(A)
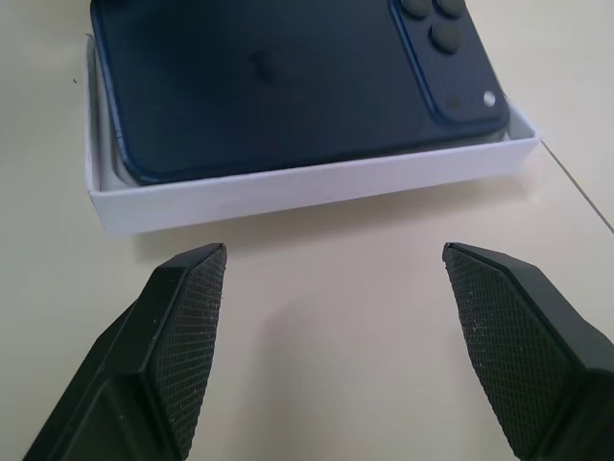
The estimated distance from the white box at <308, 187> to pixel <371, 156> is three centimetres.
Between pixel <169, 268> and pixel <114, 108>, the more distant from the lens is pixel <114, 108>.
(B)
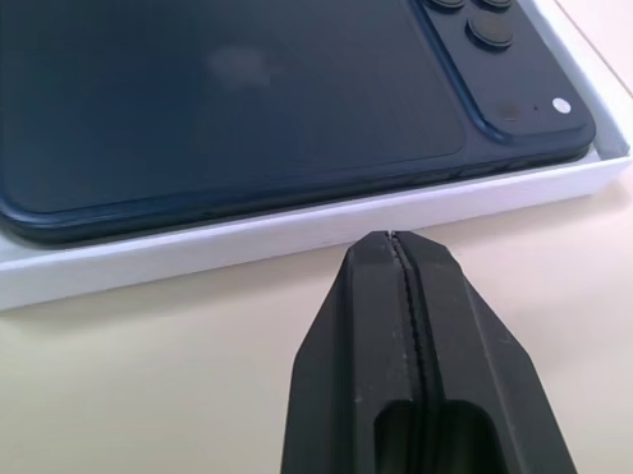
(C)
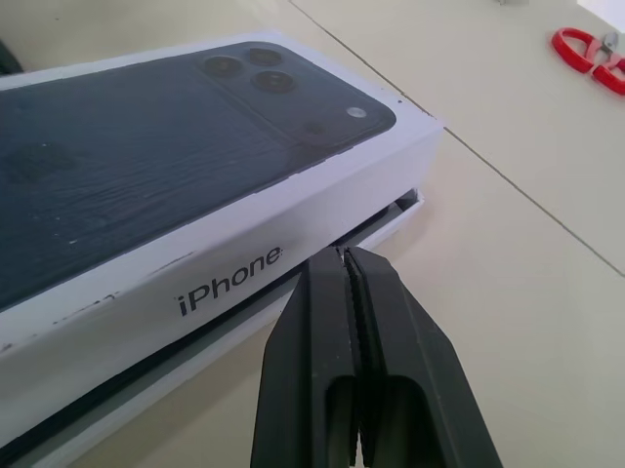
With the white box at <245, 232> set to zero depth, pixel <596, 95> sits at twenty-seven centimetres.
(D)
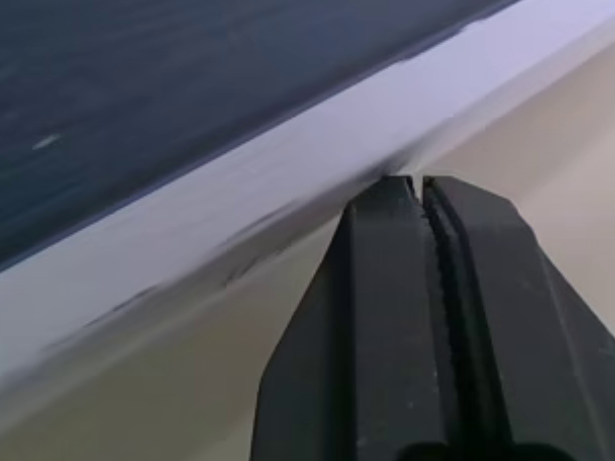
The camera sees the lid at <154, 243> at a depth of eight centimetres.
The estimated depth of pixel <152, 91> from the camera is eight centimetres.
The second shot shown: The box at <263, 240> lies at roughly fourteen centimetres from the camera.
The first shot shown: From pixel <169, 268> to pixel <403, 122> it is twelve centimetres.
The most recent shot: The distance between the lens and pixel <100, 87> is eight centimetres.
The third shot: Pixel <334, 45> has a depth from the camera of thirty centimetres.
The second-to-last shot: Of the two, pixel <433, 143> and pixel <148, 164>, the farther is pixel <433, 143>.
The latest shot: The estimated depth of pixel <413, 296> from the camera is seven centimetres.
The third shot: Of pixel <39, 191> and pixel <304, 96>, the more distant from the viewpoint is pixel <304, 96>.
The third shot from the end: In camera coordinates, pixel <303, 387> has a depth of six centimetres.
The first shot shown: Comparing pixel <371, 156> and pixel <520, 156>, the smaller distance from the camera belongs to pixel <371, 156>.
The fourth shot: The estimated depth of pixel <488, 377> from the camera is six centimetres.
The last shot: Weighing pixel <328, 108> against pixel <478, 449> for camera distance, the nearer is pixel <478, 449>.
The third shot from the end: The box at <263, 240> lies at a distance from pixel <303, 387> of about eight centimetres.
